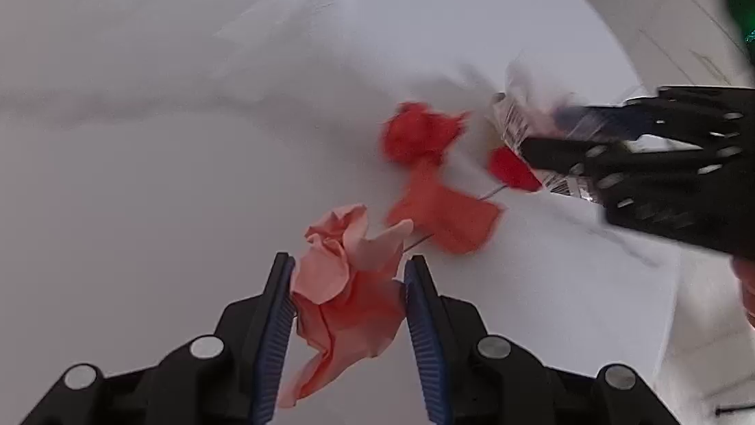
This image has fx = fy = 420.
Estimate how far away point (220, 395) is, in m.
0.066
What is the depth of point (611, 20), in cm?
162.2
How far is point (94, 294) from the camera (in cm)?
23.3
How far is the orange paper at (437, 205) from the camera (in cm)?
30.7
